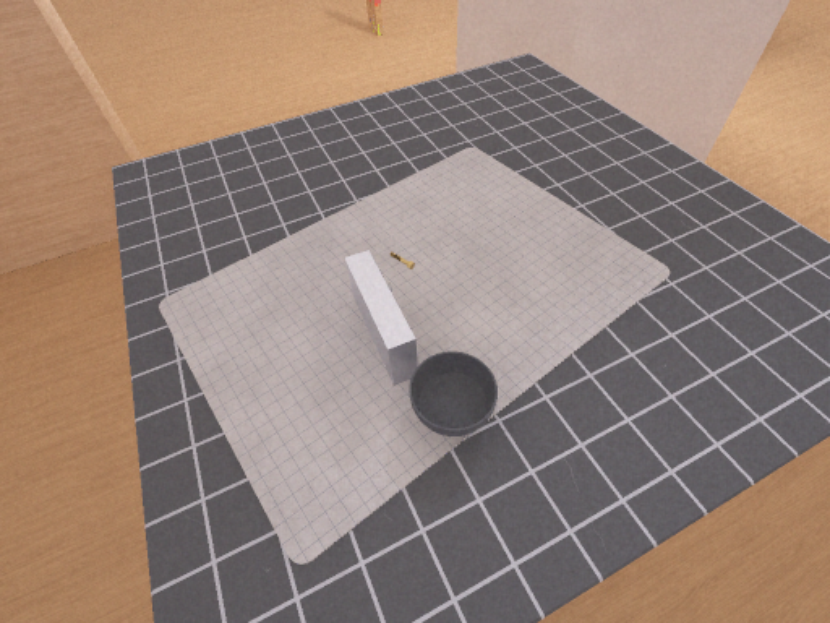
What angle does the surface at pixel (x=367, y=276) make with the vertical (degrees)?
90
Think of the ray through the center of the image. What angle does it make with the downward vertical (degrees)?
38
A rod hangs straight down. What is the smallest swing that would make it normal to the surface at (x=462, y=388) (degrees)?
0
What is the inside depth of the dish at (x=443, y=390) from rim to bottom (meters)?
0.02
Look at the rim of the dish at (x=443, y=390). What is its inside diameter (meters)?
0.07
